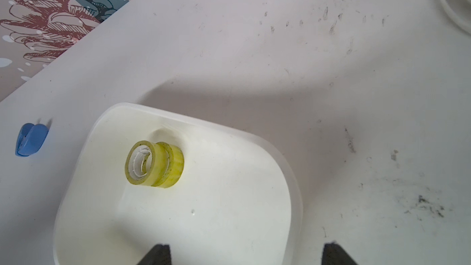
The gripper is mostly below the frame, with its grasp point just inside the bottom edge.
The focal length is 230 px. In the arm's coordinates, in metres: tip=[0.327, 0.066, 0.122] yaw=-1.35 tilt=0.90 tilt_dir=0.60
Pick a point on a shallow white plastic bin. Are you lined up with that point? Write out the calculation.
Shallow white plastic bin: pixel (226, 218)
Spot straight below the gripper: (301, 235)
Offset right in the picture ≈ -0.072 m
Offset up in the picture ≈ 0.012 m
Picture right, in the arm's axes = (cos(yaw), sin(yaw)) = (cos(-1.35), sin(-1.35)) = (0.219, -0.976)
Picture up, in the arm's axes = (-sin(yaw), cos(yaw)) = (0.976, 0.219)
Move = offset right * picture right + offset up * picture up = -0.072 * (0.219, -0.976) + 0.012 * (0.976, 0.219) = (-0.004, 0.073) m
Goal = tip + move = (0.327, 0.066) + (-0.004, 0.073) = (0.323, 0.139) m
Distance to move = sqrt((-0.004)^2 + 0.073^2) = 0.073 m
Lined up (within 0.02 m)? 0.073 >= 0.02, so no
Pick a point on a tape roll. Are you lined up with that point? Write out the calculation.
Tape roll: pixel (170, 178)
Spot straight below the gripper: (301, 235)
Offset right in the picture ≈ -0.138 m
Offset up in the picture ≈ 0.051 m
Picture right, in the arm's axes = (cos(yaw), sin(yaw)) = (cos(-1.35), sin(-1.35)) = (0.219, -0.976)
Picture up, in the arm's axes = (-sin(yaw), cos(yaw)) = (0.976, 0.219)
Move = offset right * picture right + offset up * picture up = -0.138 * (0.219, -0.976) + 0.051 * (0.976, 0.219) = (0.020, 0.146) m
Goal = tip + move = (0.327, 0.066) + (0.020, 0.146) = (0.347, 0.212) m
Distance to move = sqrt(0.020^2 + 0.146^2) = 0.147 m
Lined up (within 0.02 m)? 0.147 >= 0.02, so no
